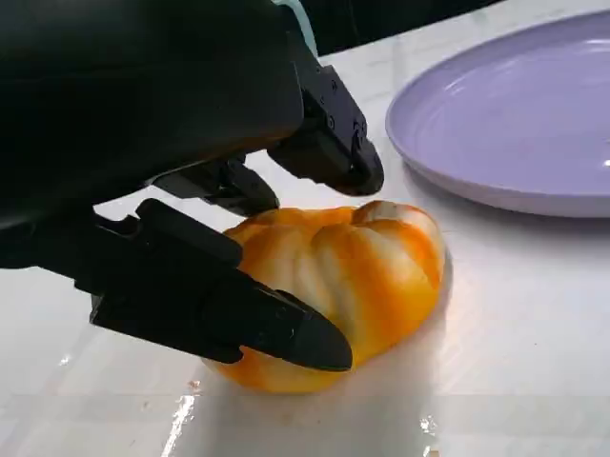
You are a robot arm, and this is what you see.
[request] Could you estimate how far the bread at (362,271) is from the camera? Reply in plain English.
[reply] The depth is 13.1 centimetres.
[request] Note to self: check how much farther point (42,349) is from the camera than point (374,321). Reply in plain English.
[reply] It's 9.0 centimetres farther away.
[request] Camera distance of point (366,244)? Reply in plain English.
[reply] Estimated at 13.5 centimetres.
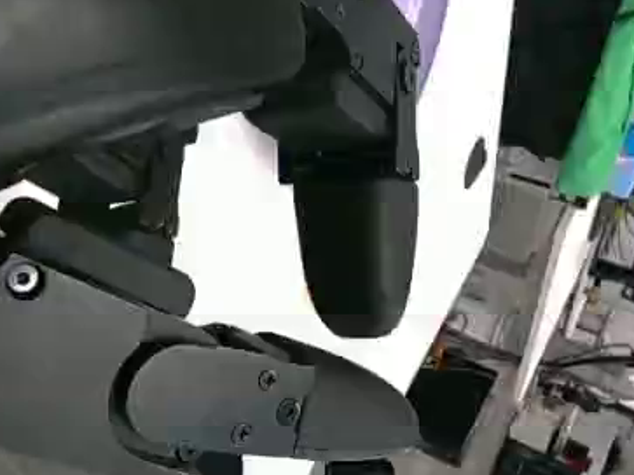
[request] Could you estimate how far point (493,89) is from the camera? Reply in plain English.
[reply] The depth is 72.0 centimetres.
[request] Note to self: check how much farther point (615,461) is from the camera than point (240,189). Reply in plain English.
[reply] It's 407.9 centimetres farther away.
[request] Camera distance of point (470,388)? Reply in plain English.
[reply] Estimated at 246.2 centimetres.
